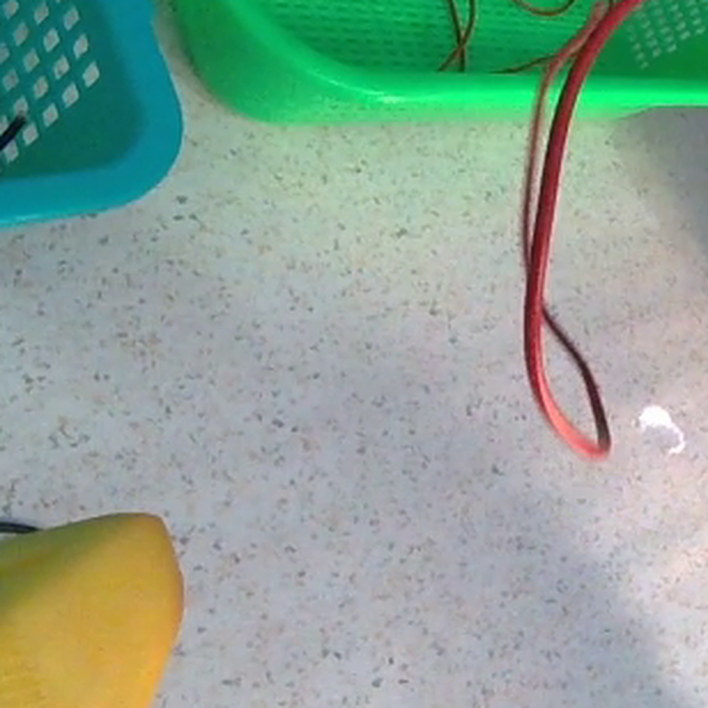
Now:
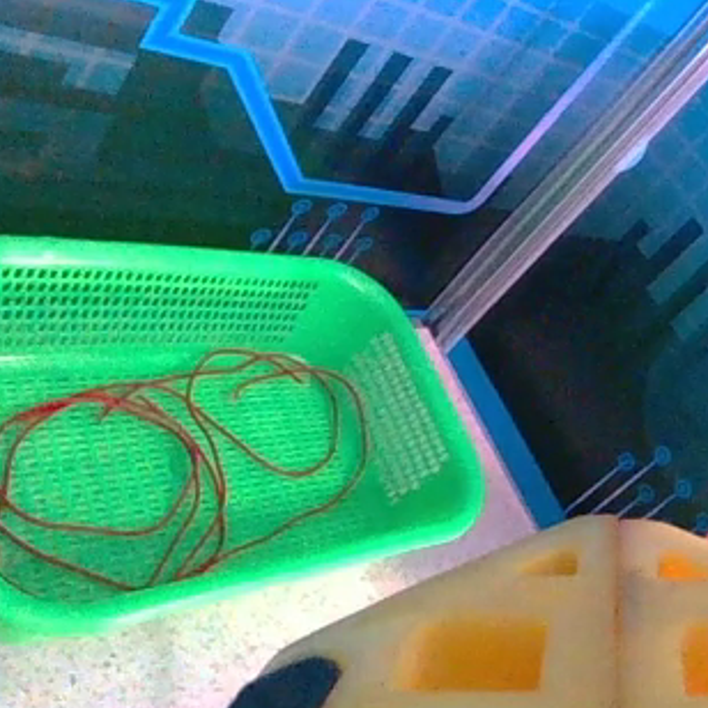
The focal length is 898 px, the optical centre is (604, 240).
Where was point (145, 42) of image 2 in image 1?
out of view
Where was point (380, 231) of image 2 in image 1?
out of view
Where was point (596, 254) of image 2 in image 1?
out of view
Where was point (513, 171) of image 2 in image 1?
out of view
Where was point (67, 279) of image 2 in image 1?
out of view
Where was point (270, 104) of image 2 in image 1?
out of view
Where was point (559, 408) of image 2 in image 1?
out of view
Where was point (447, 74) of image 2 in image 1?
out of view
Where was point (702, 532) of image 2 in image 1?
out of view
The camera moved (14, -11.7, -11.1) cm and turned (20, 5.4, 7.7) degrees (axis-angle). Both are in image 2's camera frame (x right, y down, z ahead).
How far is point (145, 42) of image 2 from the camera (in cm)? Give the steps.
Same point in image 1: out of view, so can't triangulate
Depth by eye ~ 55.6 cm
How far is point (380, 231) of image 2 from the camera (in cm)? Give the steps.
Same point in image 1: out of view, so can't triangulate
Depth by eye ~ 84.5 cm
